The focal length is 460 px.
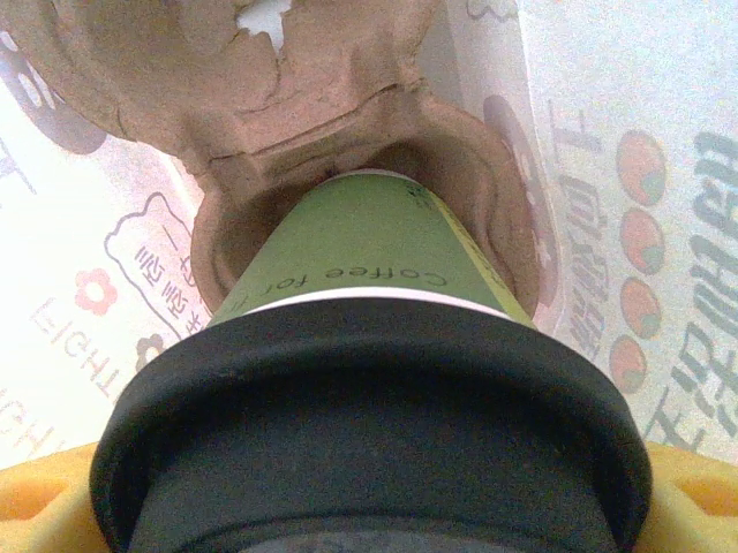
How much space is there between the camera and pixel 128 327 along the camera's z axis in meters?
0.12

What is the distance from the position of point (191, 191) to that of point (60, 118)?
4.6 cm

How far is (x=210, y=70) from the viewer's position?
126 mm

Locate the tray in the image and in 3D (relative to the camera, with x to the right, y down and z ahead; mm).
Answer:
(231, 70), at (-38, -59, 126)

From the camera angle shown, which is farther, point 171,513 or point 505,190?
point 505,190

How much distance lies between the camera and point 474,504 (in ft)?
0.16

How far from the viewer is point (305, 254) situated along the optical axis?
8.3cm

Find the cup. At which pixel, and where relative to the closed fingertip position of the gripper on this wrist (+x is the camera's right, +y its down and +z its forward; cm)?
(356, 248), offset (-0.3, -4.1, -1.4)

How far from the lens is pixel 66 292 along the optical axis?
11.1cm

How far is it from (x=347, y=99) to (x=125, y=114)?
2.34 inches

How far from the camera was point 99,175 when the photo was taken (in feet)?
0.42

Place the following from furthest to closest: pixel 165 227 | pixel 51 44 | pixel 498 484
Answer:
pixel 165 227, pixel 51 44, pixel 498 484

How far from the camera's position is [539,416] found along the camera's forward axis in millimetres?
60

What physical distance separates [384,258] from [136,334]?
87 millimetres

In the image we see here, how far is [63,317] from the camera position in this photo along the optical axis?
0.358 ft

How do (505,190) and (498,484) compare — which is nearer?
(498,484)

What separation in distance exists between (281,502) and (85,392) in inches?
3.35

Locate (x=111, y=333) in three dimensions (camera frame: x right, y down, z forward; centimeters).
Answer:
(-6.8, 1.4, 11.9)

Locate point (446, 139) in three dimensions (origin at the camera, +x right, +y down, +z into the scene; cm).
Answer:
(2.2, -4.1, 13.0)
